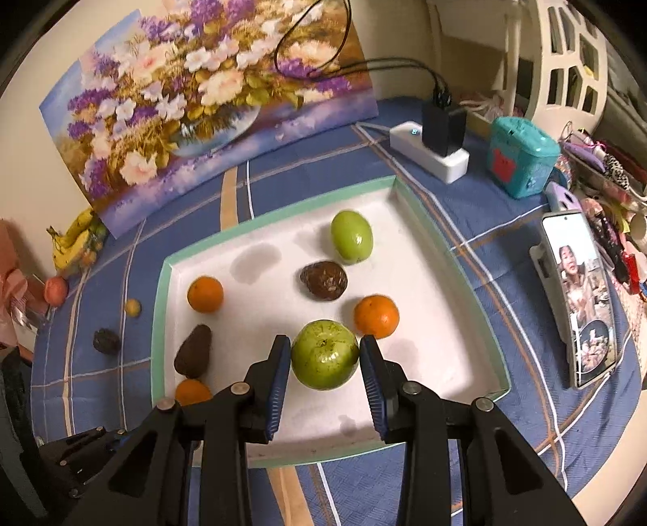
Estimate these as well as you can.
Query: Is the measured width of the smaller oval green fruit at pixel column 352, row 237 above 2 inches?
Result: No.
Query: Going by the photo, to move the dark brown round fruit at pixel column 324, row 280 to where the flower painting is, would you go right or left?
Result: left
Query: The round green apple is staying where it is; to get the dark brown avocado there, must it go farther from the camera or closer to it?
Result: closer
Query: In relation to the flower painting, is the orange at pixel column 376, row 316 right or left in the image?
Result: right
